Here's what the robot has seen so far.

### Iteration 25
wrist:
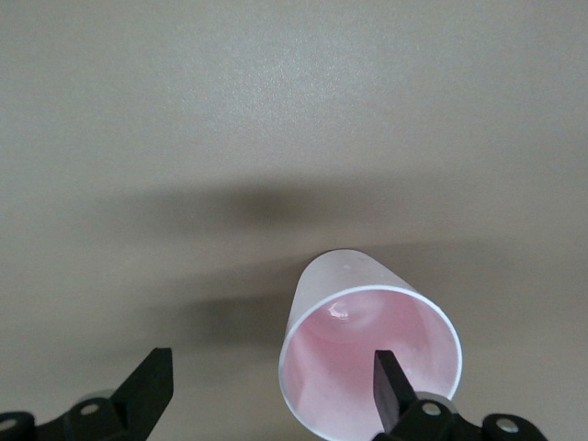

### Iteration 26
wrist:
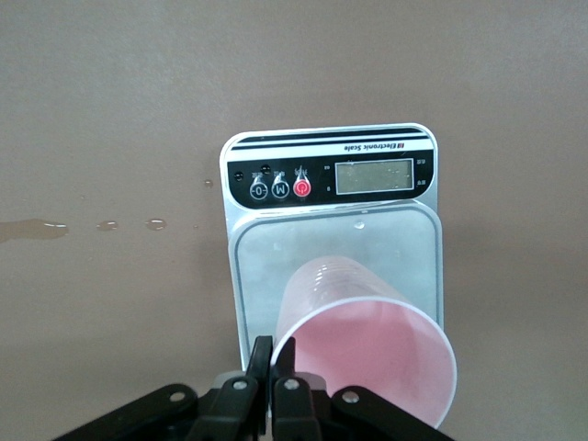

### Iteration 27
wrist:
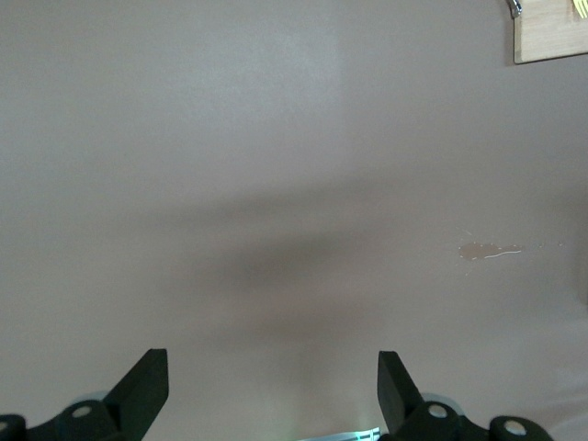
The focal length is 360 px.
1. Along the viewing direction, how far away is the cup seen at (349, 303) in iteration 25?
0.223 m.
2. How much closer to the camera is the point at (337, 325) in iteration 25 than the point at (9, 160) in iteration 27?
0.268 m.
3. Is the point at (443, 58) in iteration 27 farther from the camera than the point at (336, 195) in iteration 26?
Yes.
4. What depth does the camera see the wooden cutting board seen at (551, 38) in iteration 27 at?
0.500 m.
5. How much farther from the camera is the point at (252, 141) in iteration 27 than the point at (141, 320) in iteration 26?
0.236 m.
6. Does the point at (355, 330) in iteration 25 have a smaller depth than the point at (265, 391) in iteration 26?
No.
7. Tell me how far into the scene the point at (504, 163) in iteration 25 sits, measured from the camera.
0.210 m.
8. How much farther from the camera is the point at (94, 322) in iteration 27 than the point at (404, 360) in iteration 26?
0.382 m.
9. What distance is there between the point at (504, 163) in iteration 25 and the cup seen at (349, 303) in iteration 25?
0.125 m.
